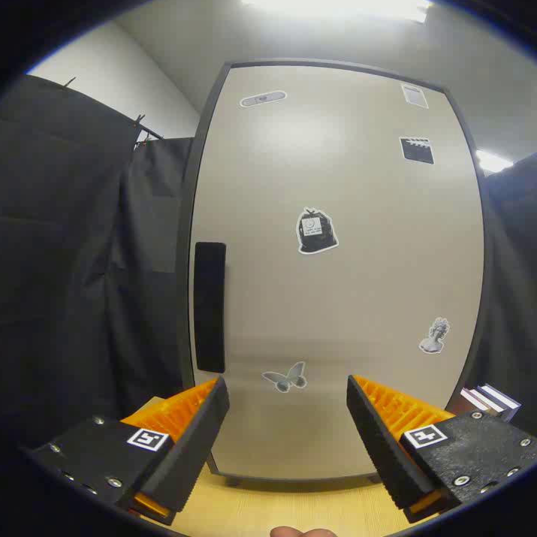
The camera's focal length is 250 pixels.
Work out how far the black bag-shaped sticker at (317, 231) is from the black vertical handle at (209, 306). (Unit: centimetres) 13.7 centimetres
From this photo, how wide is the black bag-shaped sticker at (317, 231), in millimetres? 38 millimetres
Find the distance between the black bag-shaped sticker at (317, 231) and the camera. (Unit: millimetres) 246 millimetres
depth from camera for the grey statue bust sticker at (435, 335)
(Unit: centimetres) 25.2 centimetres
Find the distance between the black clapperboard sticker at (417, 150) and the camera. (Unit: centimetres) 23.6 centimetres
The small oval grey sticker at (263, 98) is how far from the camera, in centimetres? 23.7 centimetres
